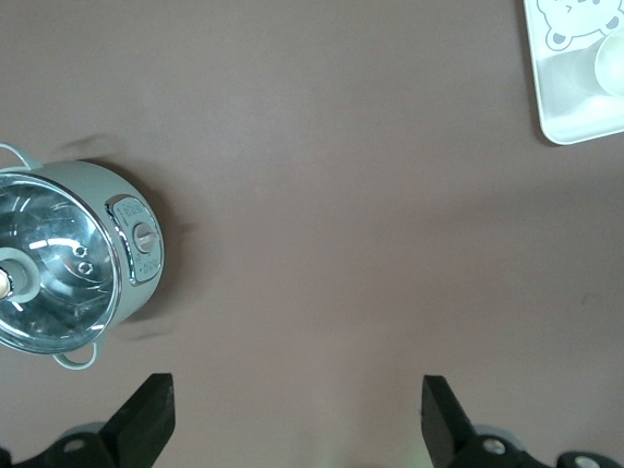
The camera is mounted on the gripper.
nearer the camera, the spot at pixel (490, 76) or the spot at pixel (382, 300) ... The spot at pixel (490, 76)
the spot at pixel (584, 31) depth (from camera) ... 51.2 cm
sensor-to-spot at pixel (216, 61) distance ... 58.0 cm
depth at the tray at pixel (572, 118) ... 53.6 cm
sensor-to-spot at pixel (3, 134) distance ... 64.5 cm
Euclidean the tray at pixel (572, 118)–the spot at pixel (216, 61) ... 47.7 cm
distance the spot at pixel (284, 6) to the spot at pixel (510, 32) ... 29.0 cm
